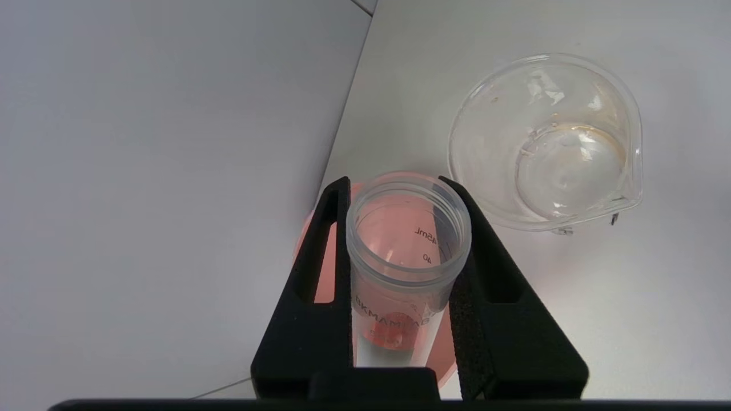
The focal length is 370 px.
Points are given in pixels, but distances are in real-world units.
From pixel 39,112 to pixel 144,185 it is 70 millimetres.
Depth comparison of pixel 312,200 and pixel 619,56: the farther is pixel 312,200.
Straight-line distance, pixel 323,25 to pixel 491,128: 188 millimetres.
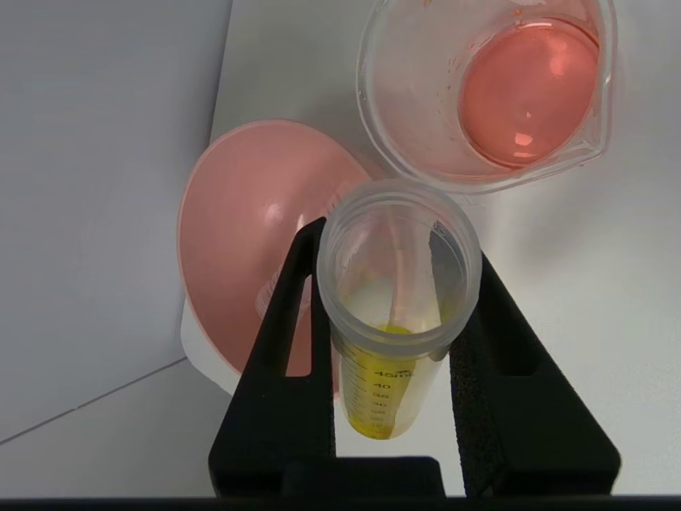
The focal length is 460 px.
From pixel 508,125 to pixel 37,365 it is 330 millimetres.
Depth comparison of pixel 25,430 and pixel 518,424: the farther is pixel 25,430.
Straight-line distance, pixel 518,424 to pixel 167,435: 466 millimetres.
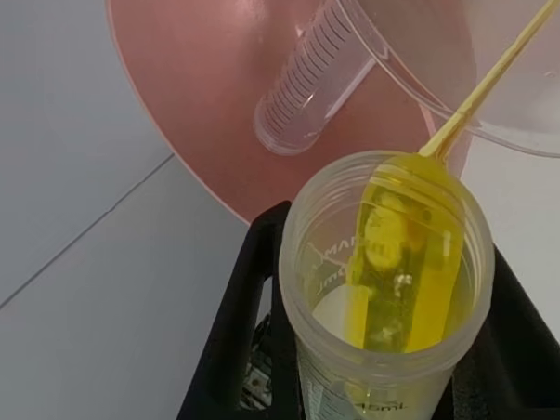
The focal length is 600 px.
From pixel 532,272 to pixel 236,150 it is 164 millimetres.
Depth comparison of pixel 86,161 and pixel 236,150: the farther is pixel 86,161.
Straight-line distance, pixel 228,90 to pixel 548,293: 194 millimetres.
